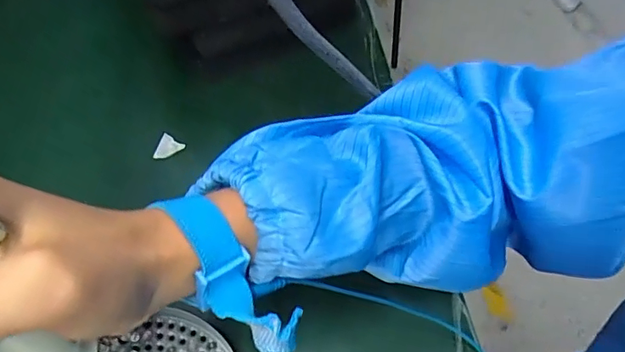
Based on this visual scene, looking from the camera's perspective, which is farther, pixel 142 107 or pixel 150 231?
pixel 142 107

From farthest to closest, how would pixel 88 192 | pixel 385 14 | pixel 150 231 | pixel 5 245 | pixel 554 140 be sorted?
pixel 385 14 → pixel 88 192 → pixel 554 140 → pixel 150 231 → pixel 5 245

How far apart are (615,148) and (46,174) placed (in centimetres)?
37.8

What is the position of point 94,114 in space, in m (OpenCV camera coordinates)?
(-0.173, -0.049, 0.401)

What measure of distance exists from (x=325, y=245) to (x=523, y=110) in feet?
0.505

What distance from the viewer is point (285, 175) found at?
0.739 feet

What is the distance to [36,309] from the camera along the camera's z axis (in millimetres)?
137

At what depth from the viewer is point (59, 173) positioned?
38.6cm

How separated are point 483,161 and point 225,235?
0.411 feet

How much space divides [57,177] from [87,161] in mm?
26

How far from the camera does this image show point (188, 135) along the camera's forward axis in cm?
38.1

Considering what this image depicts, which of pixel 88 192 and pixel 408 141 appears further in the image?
pixel 88 192

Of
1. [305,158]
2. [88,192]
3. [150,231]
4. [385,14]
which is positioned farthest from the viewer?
[385,14]

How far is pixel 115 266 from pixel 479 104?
0.659ft

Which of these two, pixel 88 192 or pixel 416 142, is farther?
pixel 88 192

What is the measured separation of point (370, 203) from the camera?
0.779 ft

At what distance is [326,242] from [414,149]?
7.1cm

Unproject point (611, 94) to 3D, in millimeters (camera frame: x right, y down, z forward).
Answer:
(146, -40, 247)

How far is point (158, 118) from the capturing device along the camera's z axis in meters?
0.389

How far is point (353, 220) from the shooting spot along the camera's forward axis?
0.235 metres

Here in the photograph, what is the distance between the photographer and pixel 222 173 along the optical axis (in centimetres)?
23.5

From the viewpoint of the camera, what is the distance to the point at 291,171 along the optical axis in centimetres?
22.8

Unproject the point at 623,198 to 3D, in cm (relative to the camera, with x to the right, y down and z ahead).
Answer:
(15.3, 1.1, 24.9)
